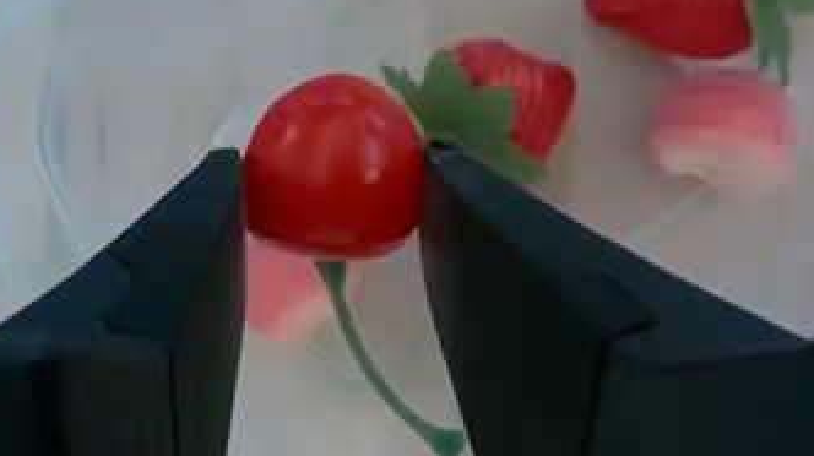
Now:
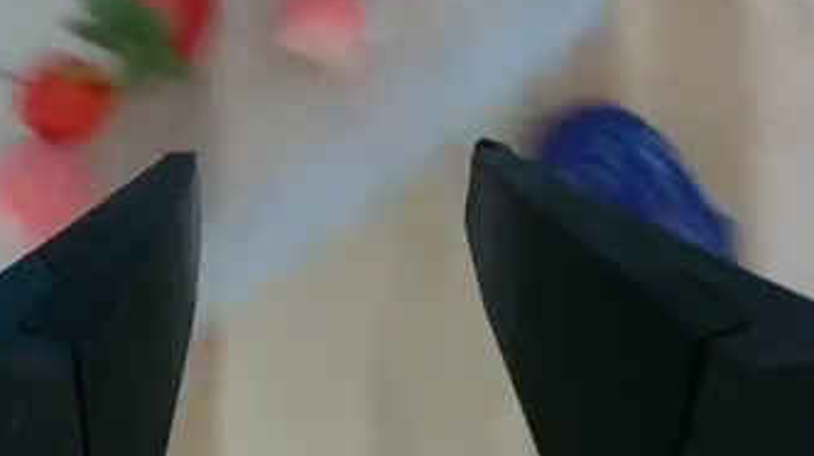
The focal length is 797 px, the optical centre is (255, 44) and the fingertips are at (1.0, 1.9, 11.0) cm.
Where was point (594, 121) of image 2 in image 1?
out of view
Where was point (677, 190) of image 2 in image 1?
out of view
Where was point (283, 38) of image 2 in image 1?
[660, 154]
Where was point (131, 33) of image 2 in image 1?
[452, 122]
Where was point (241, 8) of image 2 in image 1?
[600, 119]
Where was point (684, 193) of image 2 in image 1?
out of view
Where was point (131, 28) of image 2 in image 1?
[452, 114]
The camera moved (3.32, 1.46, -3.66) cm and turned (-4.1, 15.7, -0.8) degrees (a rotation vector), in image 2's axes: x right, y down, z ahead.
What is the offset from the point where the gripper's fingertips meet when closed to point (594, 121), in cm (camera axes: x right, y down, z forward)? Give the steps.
Match in image 1: out of view, so can't triangulate
Estimated depth ≈ 22.7 cm
Right of the camera = (x - centre x) × depth / focal length = (594 - 255) × 22.7 / 797 = 9.7 cm
Down from the camera = (y - centre y) × depth / focal length = (121 - 44) × 22.7 / 797 = 2.2 cm
Offset = (right, down, depth) - fingertips = (9.7, 2.2, 22.7) - (1.0, 1.9, 11.0) = (8.7, 0.3, 11.7) cm
Is that point where the fingertips would close? no
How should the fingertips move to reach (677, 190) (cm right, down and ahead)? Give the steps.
Match in image 1: out of view, so can't triangulate
Estimated depth ≈ 22.4 cm
Right of the camera = (x - centre x) × depth / focal length = (677 - 255) × 22.4 / 797 = 11.9 cm
Down from the camera = (y - centre y) × depth / focal length = (190 - 44) × 22.4 / 797 = 4.1 cm
Offset = (right, down, depth) - fingertips = (11.9, 4.1, 22.4) - (1.0, 1.9, 11.0) = (10.9, 2.2, 11.4) cm
Is that point where the fingertips would close? no
